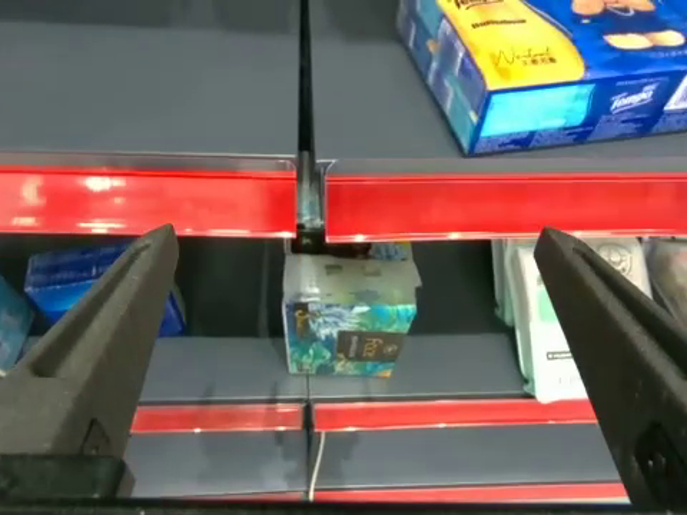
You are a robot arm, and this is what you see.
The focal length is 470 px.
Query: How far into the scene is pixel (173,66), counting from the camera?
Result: about 30 cm
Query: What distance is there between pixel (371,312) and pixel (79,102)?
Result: about 31 cm
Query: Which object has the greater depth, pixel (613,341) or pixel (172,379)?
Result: pixel (172,379)
